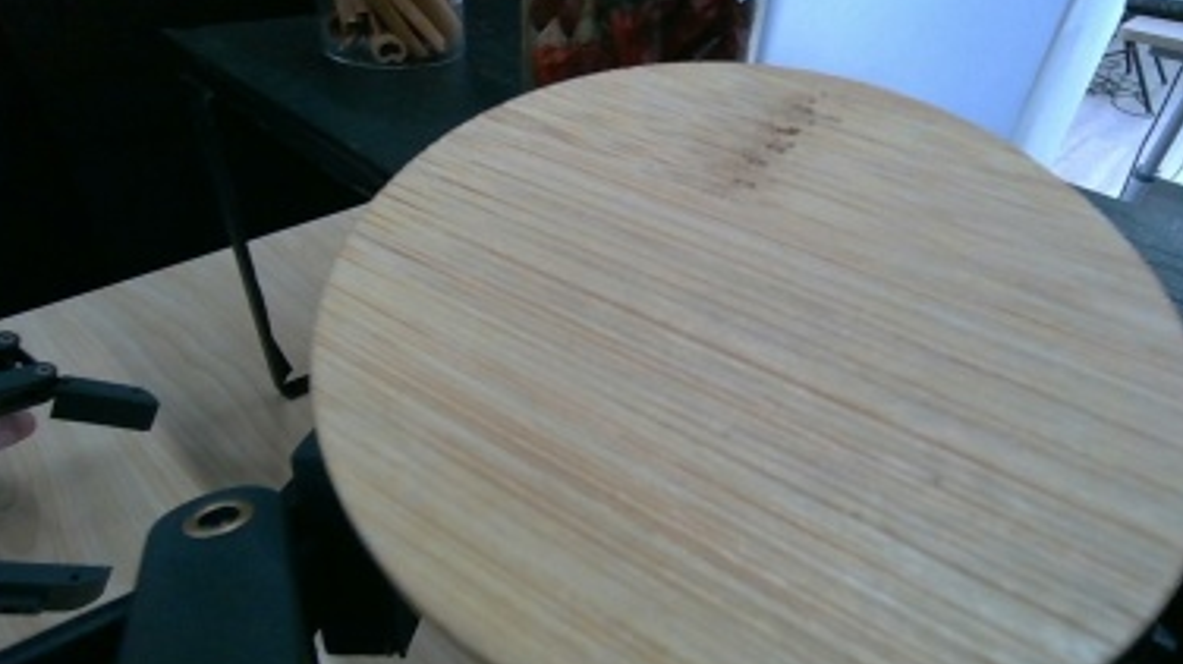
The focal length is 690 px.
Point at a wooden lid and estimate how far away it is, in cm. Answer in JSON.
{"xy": [762, 404], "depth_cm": 6.7}
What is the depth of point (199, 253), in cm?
129.0
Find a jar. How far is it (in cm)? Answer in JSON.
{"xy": [627, 7], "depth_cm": 15.8}
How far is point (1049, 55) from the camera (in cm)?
146.3
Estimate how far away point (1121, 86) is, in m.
3.540
